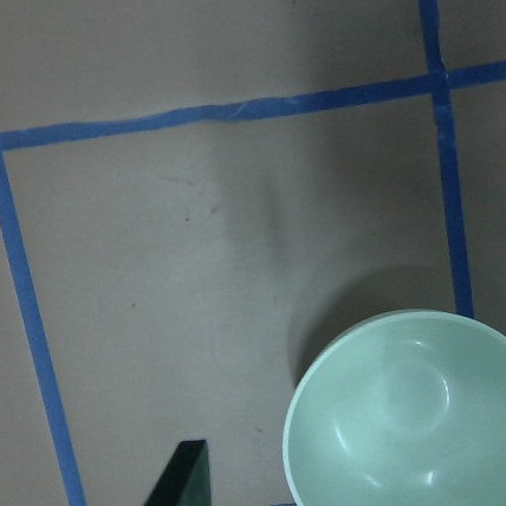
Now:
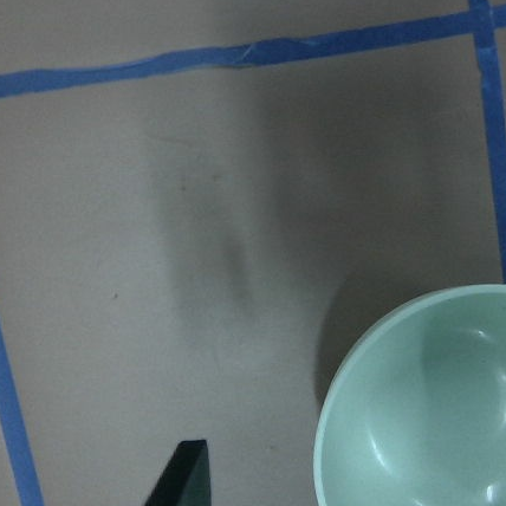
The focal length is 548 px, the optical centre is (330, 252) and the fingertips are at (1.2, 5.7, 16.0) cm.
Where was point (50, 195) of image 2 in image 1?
[81, 223]
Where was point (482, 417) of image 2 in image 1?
[427, 415]
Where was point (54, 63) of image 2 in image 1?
[85, 117]
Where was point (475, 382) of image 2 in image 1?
[420, 387]
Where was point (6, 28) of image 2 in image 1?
[46, 90]
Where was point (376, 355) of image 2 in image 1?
[336, 362]
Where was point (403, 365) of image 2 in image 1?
[362, 370]
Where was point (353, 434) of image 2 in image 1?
[319, 424]
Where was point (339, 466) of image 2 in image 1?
[307, 450]
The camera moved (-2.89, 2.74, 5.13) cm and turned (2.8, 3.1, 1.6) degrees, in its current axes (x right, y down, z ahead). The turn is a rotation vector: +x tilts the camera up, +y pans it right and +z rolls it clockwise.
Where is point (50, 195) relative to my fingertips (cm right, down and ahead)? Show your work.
Same point in image 1: (81, 223)
Lens distortion: small
Corrected for the turn = (81, 223) rotated by (-2.8, -3.1, -1.6) degrees = (44, 257)
Shift in y = 257 − 195 = 62 px
Pixels from centre = 257 − 252 = 5 px
Depth = (focal length × move down − pixels from centre × move ahead) ÷ shift = (548 × 2.74 − 5 × 5.13) ÷ 62 = (1501.52 − 25.65) ÷ 62 = 1475.87 ÷ 62 = 23.8 cm
Right of the camera = (x − centre x) × depth ÷ focal length = (50 − 330) × 23.8 ÷ 548 = -12.2 cm
Down from the camera = (y − centre y) × depth ÷ focal length = (195 − 252) × 23.8 ÷ 548 = -2.5 cm
From the fingertips = (right, down, depth) − fingertips = (-12.2, -2.5, 23.8) − (1.2, 5.7, 16.0) = (-13.4, -8.2, 7.8) cm
Between the fingers? no
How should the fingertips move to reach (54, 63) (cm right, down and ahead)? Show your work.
Same point in image 1: (85, 117)
Lens distortion: small
Corrected for the turn = (85, 117) rotated by (-2.8, -3.1, -1.6) degrees = (48, 149)
Shift in y = 149 − 63 = 86 px
Pixels from centre = 149 − 252 = -103 px
Depth = (focal length × move down − pixels from centre × move ahead) ÷ shift = (548 × 2.74 − (-103) × 5.13) ÷ 86 = (1501.52 − (-528.39)) ÷ 86 = 2029.91 ÷ 86 = 23.6 cm
Right of the camera = (x − centre x) × depth ÷ focal length = (54 − 330) × 23.6 ÷ 548 = -11.9 cm
Down from the camera = (y − centre y) × depth ÷ focal length = (63 − 252) × 23.6 ÷ 548 = -8.1 cm
From the fingertips = (right, down, depth) − fingertips = (-11.9, -8.1, 23.6) − (1.2, 5.7, 16.0) = (-13.1, -13.8, 7.6) cm
Between the fingers? no
